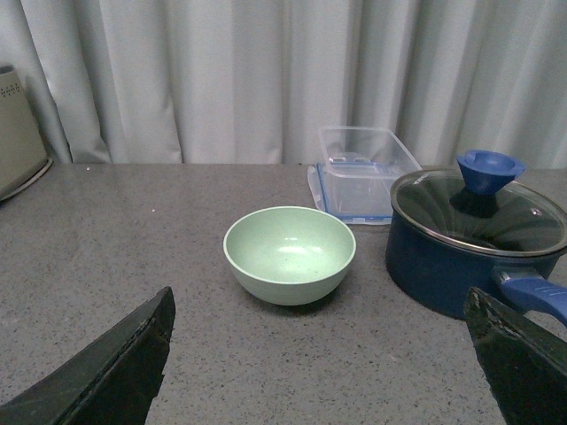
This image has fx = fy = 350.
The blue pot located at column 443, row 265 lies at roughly 0.331 meters from the camera.
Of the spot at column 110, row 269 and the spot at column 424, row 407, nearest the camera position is the spot at column 424, row 407.
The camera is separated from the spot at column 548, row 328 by 0.345 meters.
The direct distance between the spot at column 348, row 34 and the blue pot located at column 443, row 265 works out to 0.433 meters.
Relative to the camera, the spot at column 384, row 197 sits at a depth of 0.492 meters.
